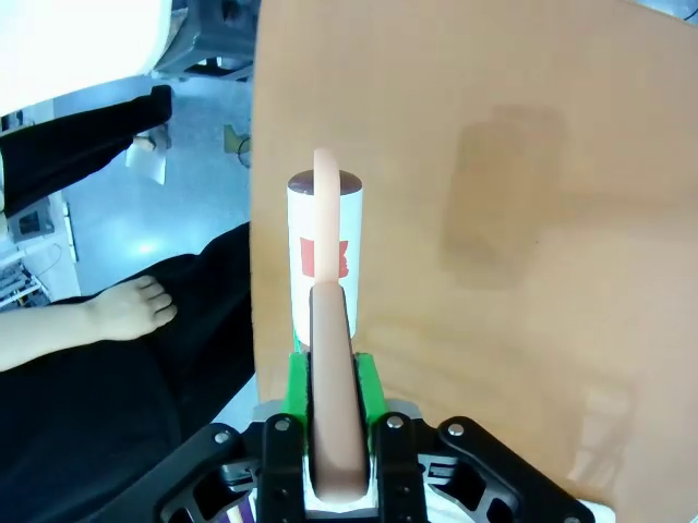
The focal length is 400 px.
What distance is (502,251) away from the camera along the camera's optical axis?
0.288m

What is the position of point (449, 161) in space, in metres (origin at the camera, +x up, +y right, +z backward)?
(0.080, 0.075, -0.283)

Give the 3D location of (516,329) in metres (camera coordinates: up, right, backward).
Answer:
(-0.050, 0.137, -0.304)

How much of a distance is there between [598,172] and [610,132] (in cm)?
3.0

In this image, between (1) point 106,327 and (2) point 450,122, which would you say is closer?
(2) point 450,122

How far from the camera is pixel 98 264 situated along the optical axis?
6.976 feet

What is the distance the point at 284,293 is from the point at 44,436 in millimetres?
446

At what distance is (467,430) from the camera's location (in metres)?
0.102

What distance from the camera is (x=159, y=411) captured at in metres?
0.599

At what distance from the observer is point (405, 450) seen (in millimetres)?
95

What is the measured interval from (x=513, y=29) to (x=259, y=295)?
342mm

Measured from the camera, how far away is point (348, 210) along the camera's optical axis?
181 mm

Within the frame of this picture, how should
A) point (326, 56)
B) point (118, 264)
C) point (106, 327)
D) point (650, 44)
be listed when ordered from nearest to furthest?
point (650, 44), point (326, 56), point (106, 327), point (118, 264)

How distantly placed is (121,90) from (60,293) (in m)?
1.933

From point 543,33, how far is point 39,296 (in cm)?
388.3

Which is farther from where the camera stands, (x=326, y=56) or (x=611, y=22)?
(x=326, y=56)

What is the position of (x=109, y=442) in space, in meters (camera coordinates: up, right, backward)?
(-0.283, -0.391, -0.516)

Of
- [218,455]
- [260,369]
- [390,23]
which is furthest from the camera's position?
[260,369]

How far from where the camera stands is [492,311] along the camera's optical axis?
0.309 meters

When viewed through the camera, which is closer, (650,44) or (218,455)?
(218,455)

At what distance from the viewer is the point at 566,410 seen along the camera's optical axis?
0.304 metres

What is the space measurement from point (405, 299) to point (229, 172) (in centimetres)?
119.8

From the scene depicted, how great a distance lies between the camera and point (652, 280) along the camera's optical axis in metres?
0.233
